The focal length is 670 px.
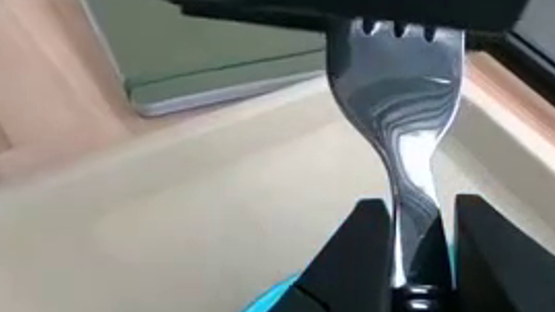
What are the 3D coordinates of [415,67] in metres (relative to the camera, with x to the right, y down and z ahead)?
(0.023, -0.014, 0.106)

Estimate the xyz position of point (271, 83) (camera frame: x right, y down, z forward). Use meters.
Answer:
(-0.003, -0.042, 0.385)

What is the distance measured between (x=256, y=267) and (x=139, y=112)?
11.1 cm

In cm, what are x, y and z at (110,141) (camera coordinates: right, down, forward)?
(-8.2, -0.8, 34.4)

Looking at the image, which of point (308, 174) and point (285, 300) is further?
point (308, 174)

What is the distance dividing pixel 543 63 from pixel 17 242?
0.342 meters

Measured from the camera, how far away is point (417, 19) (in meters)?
0.098

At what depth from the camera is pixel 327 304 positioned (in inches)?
2.78

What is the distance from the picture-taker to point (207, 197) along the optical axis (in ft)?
1.074

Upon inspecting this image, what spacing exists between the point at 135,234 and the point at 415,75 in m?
0.222

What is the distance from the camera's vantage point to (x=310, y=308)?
0.228ft

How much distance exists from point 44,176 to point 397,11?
9.27 inches

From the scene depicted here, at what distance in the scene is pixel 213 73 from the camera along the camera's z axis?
15.09 inches

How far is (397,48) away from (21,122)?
0.277m

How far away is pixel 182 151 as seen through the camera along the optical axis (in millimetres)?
332

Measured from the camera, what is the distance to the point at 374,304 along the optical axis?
0.070 metres

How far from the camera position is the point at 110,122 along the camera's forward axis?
1.158 feet

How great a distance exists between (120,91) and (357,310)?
31.8cm

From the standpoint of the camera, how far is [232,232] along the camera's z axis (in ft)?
1.034
